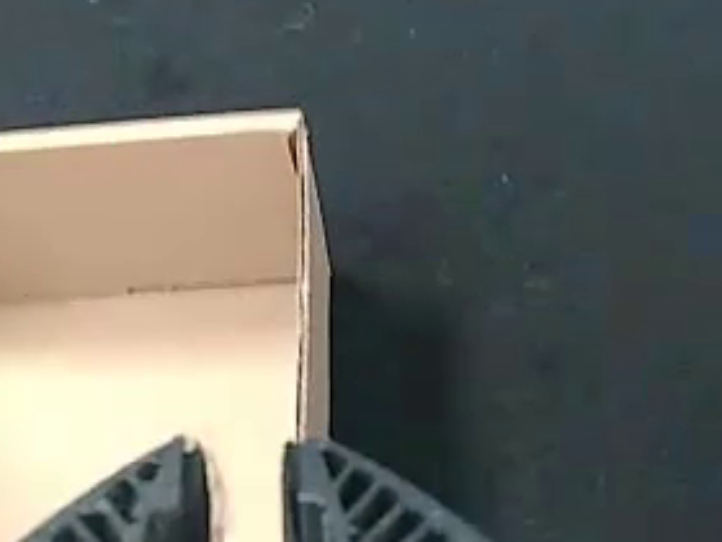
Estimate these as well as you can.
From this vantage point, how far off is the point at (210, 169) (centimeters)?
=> 27 cm, roughly.
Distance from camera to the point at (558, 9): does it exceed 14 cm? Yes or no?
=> Yes
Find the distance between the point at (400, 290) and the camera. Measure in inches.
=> About 11 in from the camera.
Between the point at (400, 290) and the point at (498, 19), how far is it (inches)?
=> It comes to 4 in.
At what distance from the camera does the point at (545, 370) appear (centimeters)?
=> Roughly 27 cm.
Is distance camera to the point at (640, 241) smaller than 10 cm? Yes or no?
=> No
